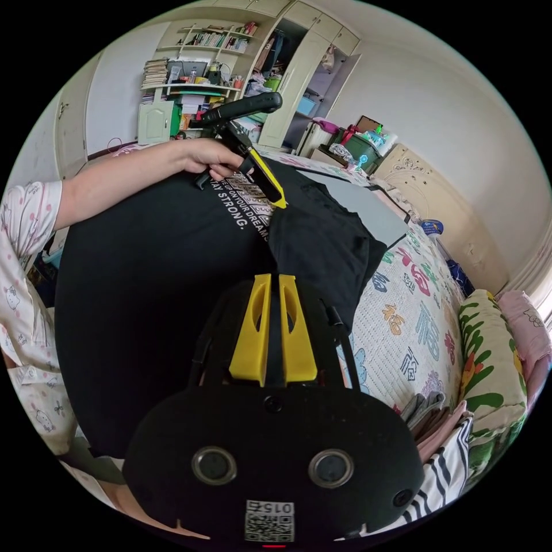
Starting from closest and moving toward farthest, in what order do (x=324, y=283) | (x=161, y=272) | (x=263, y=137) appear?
(x=161, y=272) < (x=324, y=283) < (x=263, y=137)

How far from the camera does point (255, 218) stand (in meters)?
0.388

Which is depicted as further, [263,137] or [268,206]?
[263,137]

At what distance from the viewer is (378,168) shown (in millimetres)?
2169

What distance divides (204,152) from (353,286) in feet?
1.599

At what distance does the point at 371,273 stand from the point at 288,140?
4361 mm

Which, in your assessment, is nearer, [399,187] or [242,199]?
[242,199]

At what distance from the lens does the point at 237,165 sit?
33.8 centimetres

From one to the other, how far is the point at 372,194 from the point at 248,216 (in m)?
1.580

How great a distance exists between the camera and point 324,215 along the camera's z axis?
537 millimetres

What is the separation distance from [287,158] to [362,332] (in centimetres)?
128.7

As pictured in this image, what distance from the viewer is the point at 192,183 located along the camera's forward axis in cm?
39.9

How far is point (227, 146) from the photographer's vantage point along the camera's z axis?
320mm

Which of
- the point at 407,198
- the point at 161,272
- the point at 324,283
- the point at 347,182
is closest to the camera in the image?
the point at 161,272

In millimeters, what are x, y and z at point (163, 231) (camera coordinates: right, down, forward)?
(-238, -104, 284)

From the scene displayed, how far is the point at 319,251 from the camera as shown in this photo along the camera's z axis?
38.9 centimetres

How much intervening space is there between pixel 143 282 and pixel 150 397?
18.0cm

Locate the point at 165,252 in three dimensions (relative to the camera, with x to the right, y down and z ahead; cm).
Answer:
(-20.9, -5.3, 26.4)

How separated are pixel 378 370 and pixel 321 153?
3.039m

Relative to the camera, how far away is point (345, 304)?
0.319 m

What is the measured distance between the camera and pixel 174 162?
28.6cm

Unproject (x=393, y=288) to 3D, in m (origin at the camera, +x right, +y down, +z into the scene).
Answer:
(0.406, 0.026, 0.477)
